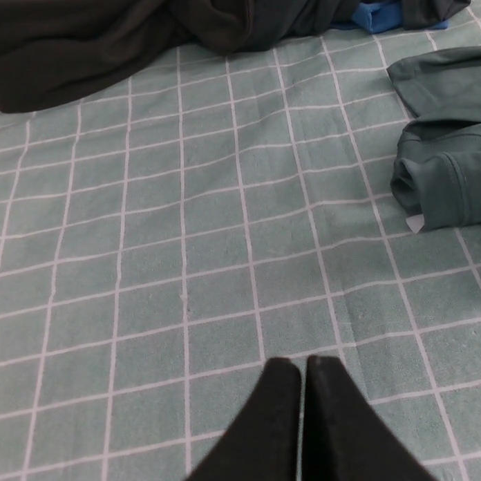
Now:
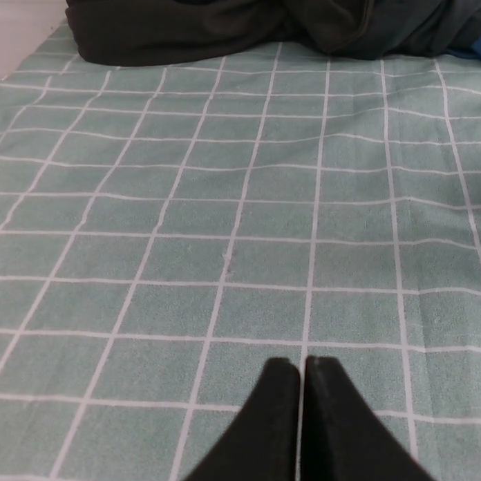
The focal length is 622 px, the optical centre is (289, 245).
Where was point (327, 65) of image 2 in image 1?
[226, 66]
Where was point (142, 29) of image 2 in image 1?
[47, 74]
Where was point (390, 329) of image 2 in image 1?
[326, 332]
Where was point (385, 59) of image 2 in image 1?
[277, 46]
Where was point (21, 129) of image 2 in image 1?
out of view
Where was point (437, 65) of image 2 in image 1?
[324, 44]
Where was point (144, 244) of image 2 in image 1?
[111, 301]
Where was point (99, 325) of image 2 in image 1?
[97, 387]
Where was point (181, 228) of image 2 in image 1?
[139, 278]
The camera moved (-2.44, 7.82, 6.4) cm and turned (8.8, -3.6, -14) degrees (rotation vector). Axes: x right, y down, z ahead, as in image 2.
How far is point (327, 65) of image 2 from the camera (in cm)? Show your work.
Same point in image 1: (226, 66)
Lens distortion: small
Without the rotation = (226, 66) rotated by (-8.8, 3.6, 14) degrees = (299, 160)
Disparity in y = 160 - 65 = 95 px
Pixels from centre = 160 - 245 = -85 px
Depth = (focal length × move down - pixels from centre × move ahead) / disparity = (622 × 7.82 - (-85) × 6.4) / 95 = (4864.04 - (-544)) / 95 = 5408.04 / 95 = 56.9 cm
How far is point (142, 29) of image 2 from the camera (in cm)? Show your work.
Same point in image 1: (47, 74)
Lens distortion: small
Without the rotation = (47, 74) rotated by (-8.8, 3.6, 14) degrees = (133, 129)
Disparity in y = 129 - 29 = 100 px
Pixels from centre = 129 - 245 = -116 px
Depth = (focal length × move down - pixels from centre × move ahead) / disparity = (622 × 7.82 - (-116) × 6.4) / 100 = (4864.04 - (-742.4)) / 100 = 5606.44 / 100 = 56.1 cm
